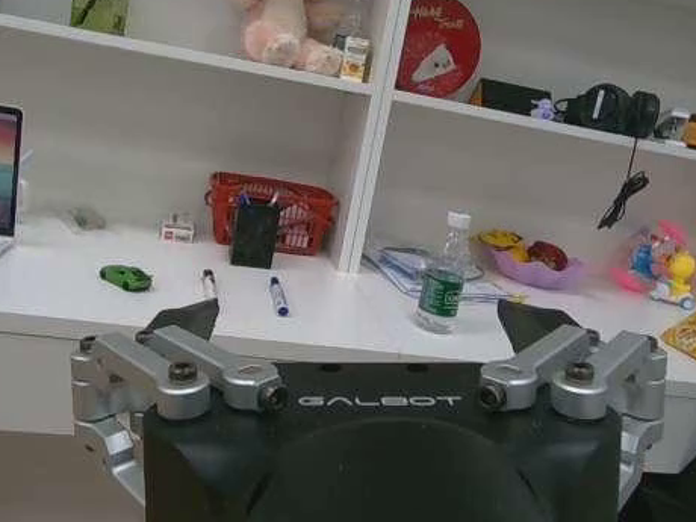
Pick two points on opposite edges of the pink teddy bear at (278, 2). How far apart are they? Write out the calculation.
Real span ≈ 17.0 cm
Edge pixels: (232, 2), (323, 2)
Span in the image = 323 − 232 = 91 px
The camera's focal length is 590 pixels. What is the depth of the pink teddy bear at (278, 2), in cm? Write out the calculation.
Depth = focal length × real span / span in the image = 590 × 17.0 / 91 = 110.2 cm
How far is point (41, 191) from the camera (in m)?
1.124
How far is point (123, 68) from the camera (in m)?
1.110
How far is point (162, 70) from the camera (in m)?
1.122
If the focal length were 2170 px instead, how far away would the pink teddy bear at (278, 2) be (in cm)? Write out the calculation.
Depth = focal length × real span / span in the image = 2170 × 17.0 / 91 = 405.4 cm
